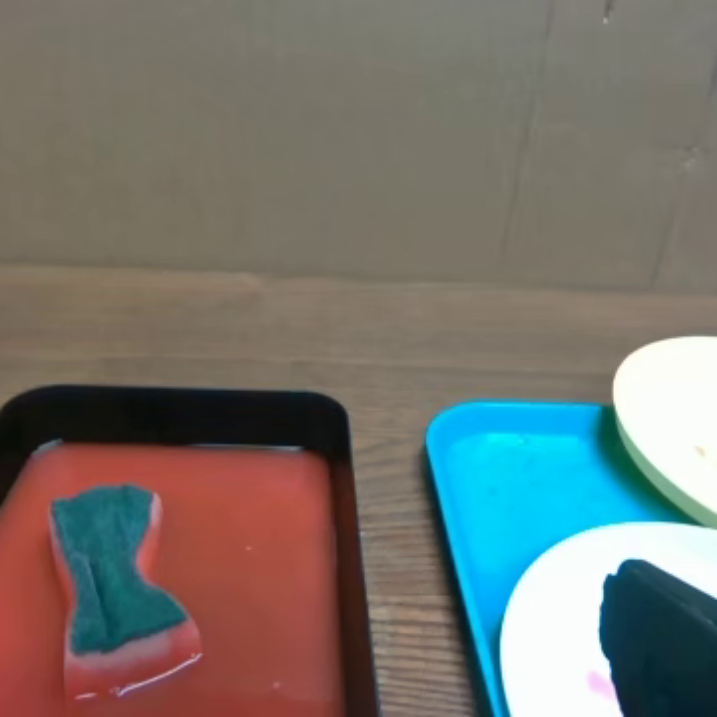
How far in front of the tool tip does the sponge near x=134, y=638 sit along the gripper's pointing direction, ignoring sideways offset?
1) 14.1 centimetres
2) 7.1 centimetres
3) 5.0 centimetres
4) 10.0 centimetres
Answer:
4
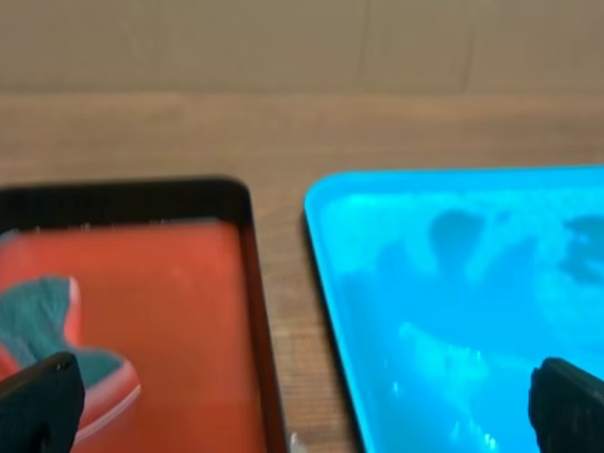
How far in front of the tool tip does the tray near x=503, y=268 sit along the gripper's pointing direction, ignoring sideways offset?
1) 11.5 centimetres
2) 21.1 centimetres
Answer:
2
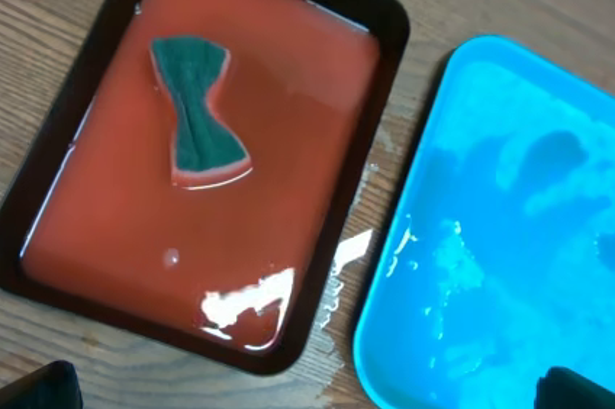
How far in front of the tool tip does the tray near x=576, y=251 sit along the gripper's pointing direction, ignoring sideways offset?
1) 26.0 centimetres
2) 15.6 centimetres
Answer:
1
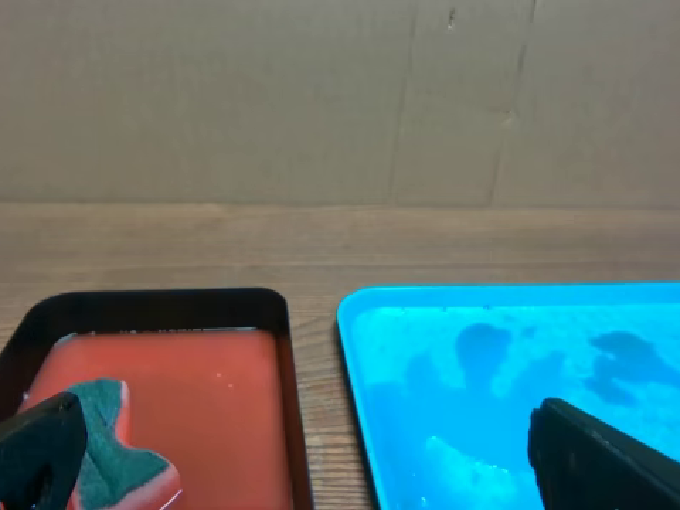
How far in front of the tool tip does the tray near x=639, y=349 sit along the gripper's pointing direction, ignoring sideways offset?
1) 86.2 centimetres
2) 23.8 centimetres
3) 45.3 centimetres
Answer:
2
